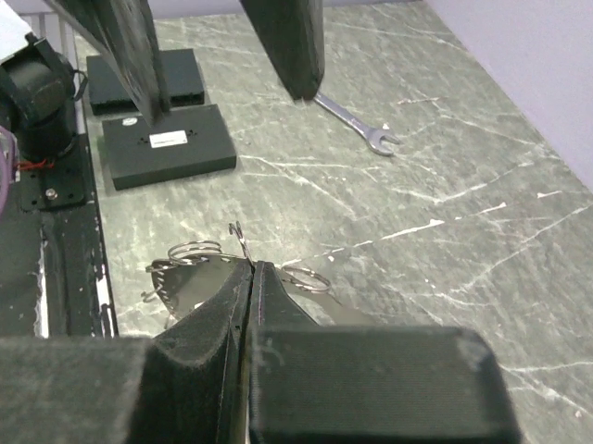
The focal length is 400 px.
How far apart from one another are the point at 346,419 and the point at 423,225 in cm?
54.7

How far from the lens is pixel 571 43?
63.3 centimetres

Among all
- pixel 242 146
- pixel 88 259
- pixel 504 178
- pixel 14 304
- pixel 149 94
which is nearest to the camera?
pixel 149 94

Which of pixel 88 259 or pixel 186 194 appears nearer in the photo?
pixel 88 259

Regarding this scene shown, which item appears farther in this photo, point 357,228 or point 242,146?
point 242,146

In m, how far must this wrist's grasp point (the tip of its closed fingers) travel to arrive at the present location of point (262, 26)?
0.08

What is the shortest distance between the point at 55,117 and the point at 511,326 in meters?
0.59

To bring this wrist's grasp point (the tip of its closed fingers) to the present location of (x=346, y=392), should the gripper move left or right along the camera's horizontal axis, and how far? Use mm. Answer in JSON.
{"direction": "right", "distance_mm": 19}

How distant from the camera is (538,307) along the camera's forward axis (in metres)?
0.52

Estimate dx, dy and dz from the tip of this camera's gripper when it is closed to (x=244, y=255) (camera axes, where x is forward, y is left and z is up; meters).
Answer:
(0.329, 0.048, -0.022)

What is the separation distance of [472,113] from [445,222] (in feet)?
0.81

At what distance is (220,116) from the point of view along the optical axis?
0.56 meters

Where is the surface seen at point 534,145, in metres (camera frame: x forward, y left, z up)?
(0.679, -0.389, 0.126)

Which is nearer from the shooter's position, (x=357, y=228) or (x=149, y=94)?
(x=149, y=94)

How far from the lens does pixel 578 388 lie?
0.47 metres

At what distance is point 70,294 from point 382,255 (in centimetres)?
36.4

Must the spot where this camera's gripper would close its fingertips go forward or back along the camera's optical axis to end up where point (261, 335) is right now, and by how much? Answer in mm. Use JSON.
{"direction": "back", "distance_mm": 113}

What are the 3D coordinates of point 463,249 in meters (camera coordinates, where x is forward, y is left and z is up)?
(0.542, -0.219, -0.036)

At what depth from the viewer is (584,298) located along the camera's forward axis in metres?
0.54

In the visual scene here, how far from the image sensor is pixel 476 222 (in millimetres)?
571

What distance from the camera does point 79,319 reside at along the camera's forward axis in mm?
402

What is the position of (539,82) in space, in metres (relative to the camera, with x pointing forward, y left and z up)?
(0.688, -0.403, 0.232)

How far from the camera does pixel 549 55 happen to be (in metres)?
0.67

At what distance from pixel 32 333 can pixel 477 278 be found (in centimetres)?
51.4

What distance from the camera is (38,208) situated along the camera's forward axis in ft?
1.48

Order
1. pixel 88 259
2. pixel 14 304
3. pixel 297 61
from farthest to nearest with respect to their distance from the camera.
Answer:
1. pixel 88 259
2. pixel 14 304
3. pixel 297 61

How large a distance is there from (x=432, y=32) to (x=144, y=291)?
731 millimetres
